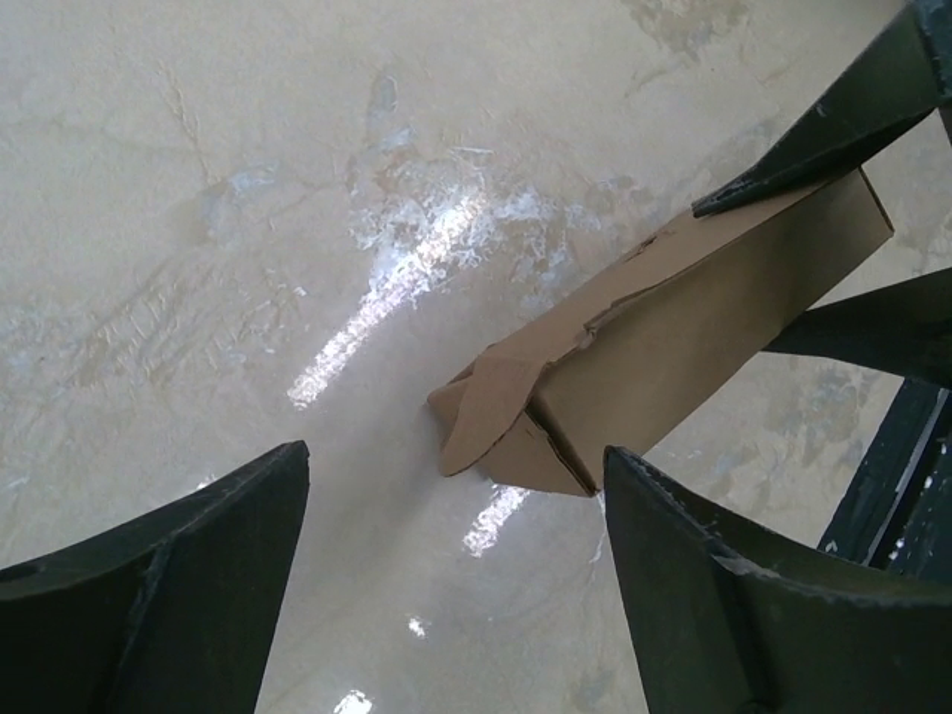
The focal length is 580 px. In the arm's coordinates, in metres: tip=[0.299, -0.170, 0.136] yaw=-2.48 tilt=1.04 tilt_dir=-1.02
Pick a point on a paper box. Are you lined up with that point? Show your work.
Paper box: at (649, 338)
Where the gripper would land if it went straight down: (412, 463)
Gap right in the image ~ 0.066 m
Gap up in the image ~ 0.040 m
Image right, in the arm's axes = (cos(yaw), sin(yaw)) = (cos(-2.48), sin(-2.48)) = (-0.789, -0.614)
Image up, in the arm's axes = (-sin(yaw), cos(yaw)) = (0.614, -0.789)
Move = gap right * image right + gap up * image up = 0.066 * (-0.789, -0.614) + 0.040 * (0.614, -0.789) = (-0.028, -0.072) m
Goal = tip + move = (0.299, -0.170) + (-0.028, -0.072) = (0.271, -0.242) m
Length of the move = sqrt((-0.028)**2 + (-0.072)**2) = 0.077 m
Lined up (within 0.02 m)? 0.077 >= 0.02, so no
